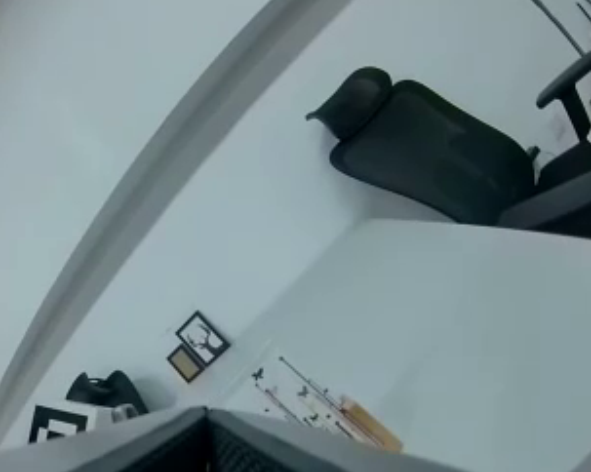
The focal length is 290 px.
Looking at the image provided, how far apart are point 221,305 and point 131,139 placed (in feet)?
2.29

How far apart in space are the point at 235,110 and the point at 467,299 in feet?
3.14

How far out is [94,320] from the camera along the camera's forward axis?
43.04 inches

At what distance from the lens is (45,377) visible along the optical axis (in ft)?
3.71

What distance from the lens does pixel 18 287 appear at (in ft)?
3.07

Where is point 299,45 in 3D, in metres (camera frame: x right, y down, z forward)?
(0.038, -0.677, 0.991)

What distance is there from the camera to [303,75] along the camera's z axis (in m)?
1.00

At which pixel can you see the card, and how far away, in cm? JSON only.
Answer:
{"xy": [301, 393], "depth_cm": 21.9}

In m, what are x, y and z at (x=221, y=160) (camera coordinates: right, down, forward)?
(-0.259, -0.276, 1.035)

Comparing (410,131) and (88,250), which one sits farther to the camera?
(88,250)

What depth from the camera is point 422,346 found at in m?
0.32

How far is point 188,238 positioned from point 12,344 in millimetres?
1090

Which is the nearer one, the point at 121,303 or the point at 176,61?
the point at 176,61

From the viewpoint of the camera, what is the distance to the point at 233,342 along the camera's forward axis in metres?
1.10

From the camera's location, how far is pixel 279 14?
3.126 ft

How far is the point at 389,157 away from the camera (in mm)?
821

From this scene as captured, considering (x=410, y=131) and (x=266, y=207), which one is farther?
(x=266, y=207)

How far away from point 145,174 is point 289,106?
58.2cm
